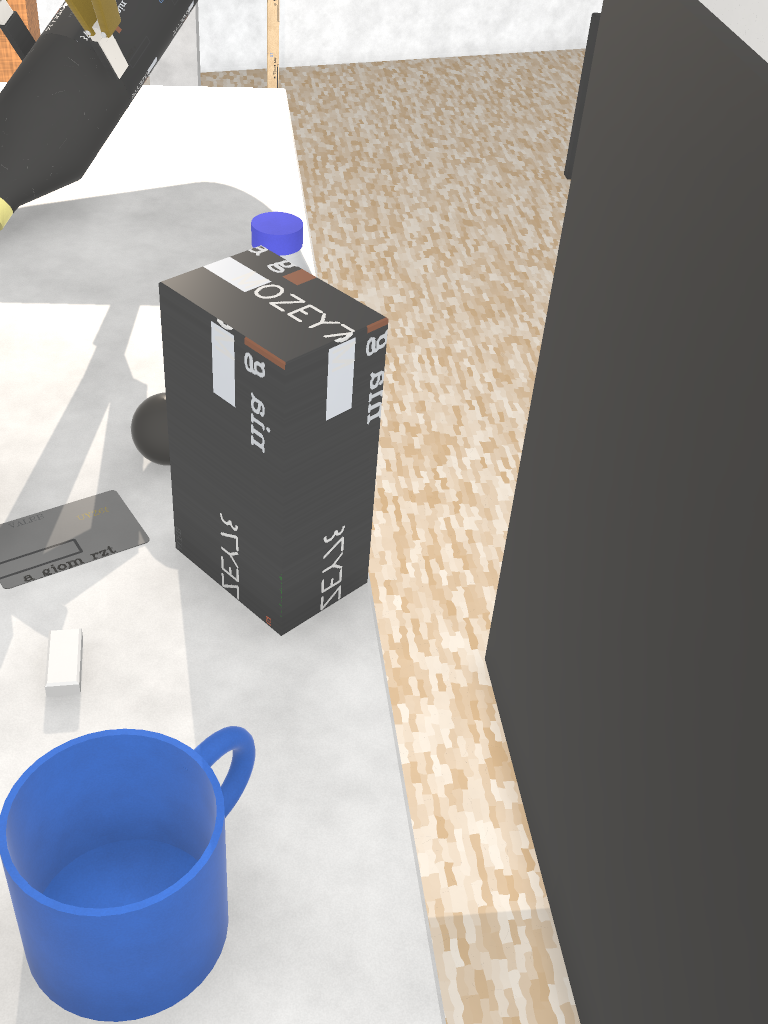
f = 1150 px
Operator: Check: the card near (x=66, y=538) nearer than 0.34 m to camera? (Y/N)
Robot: N.
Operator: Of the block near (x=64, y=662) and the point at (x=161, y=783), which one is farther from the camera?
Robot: The block near (x=64, y=662).
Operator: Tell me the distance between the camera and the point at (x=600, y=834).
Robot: 1.327 m.
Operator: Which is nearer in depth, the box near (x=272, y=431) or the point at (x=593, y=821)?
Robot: The box near (x=272, y=431).
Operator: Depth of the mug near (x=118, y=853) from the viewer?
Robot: 0.501 m.
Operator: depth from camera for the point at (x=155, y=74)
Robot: 2.089 m.
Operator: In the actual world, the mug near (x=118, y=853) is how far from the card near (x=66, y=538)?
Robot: 0.219 m.
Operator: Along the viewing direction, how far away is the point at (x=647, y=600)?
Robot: 1.158 m.
